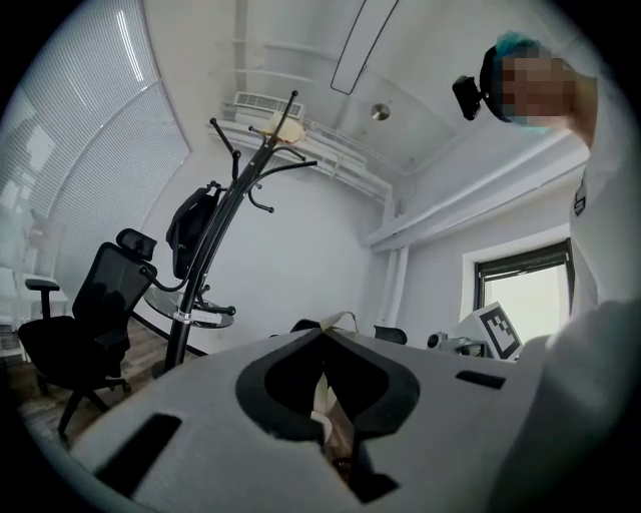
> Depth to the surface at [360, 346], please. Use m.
about 0.080 metres
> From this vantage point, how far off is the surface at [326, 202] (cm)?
about 207.9 centimetres
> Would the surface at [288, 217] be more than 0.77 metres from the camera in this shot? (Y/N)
Y
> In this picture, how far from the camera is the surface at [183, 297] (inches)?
about 11.5 inches
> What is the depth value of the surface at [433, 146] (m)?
about 1.470 metres
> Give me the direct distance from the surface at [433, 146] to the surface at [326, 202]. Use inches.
about 66.5 inches
